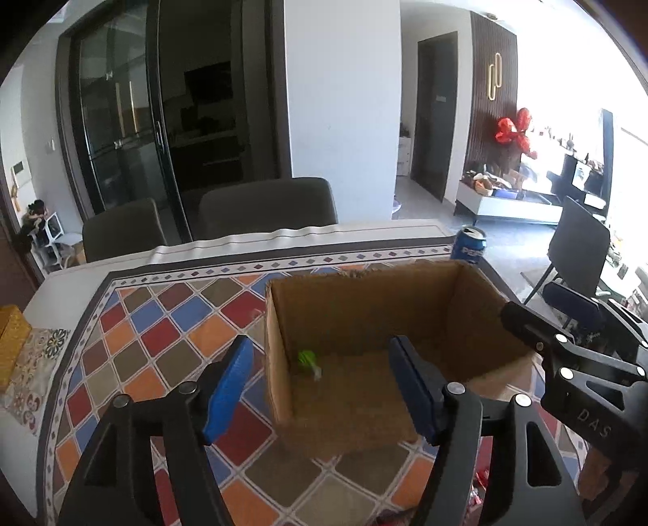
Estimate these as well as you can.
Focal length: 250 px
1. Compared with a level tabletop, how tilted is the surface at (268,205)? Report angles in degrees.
63
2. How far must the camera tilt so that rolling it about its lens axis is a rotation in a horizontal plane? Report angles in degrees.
53
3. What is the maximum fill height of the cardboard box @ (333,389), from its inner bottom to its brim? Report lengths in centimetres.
14.1
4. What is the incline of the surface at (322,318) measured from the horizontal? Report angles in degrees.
88
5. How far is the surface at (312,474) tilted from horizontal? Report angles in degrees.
0
